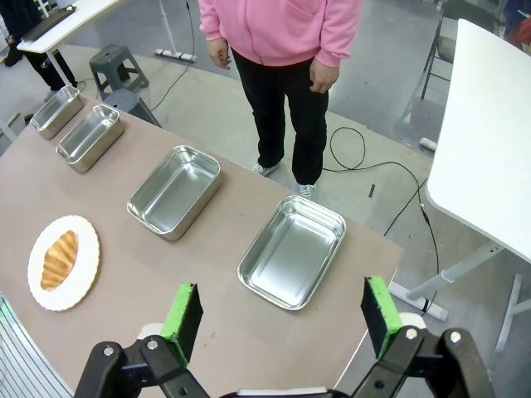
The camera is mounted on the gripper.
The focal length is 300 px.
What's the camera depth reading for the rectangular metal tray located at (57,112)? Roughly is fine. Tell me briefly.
Depth: 0.81 m.
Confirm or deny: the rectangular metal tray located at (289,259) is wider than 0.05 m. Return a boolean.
true
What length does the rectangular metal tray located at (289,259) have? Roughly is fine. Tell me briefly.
About 0.19 m, I think.
